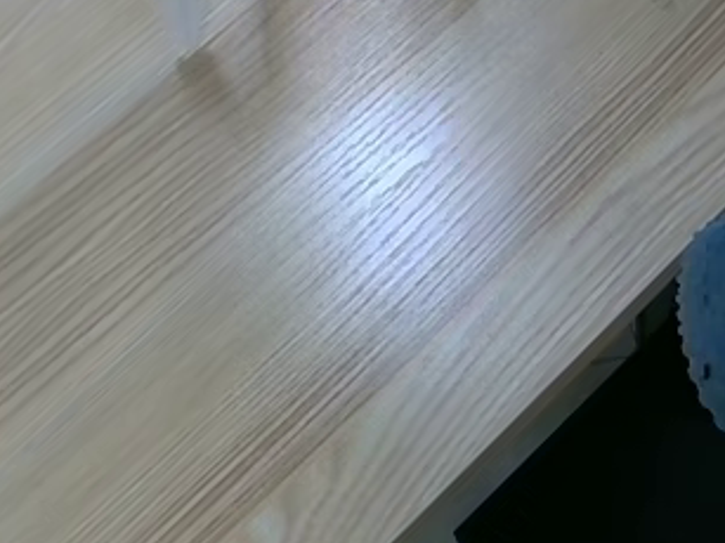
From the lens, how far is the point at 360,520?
0.283m

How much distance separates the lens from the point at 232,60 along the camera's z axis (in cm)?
37.8

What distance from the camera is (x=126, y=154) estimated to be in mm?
364

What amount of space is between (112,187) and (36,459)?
110mm

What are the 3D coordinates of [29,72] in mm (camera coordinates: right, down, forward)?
(-149, -90, 397)

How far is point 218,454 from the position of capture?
11.80 inches

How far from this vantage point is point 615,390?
0.529 metres

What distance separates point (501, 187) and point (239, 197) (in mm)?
95

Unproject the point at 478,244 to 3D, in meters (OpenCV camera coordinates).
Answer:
(0.038, -0.010, 0.319)

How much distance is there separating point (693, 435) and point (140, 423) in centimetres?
31.6

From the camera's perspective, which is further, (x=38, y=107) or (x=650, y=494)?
(x=650, y=494)

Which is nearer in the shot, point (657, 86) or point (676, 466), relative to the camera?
point (657, 86)

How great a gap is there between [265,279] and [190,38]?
0.393ft

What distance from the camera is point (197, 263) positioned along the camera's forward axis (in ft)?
1.098

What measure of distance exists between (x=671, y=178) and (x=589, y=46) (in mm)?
63

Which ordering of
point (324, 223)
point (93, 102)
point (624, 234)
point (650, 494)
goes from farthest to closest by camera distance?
1. point (650, 494)
2. point (93, 102)
3. point (324, 223)
4. point (624, 234)

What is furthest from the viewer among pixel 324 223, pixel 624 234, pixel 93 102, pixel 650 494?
pixel 650 494

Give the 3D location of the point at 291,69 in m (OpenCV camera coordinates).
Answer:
(-0.029, -0.081, 0.370)

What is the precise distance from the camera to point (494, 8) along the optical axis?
1.201 feet

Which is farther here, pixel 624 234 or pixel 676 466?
pixel 676 466

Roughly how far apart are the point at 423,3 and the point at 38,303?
0.192 metres

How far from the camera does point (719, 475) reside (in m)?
0.495

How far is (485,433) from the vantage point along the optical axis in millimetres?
289
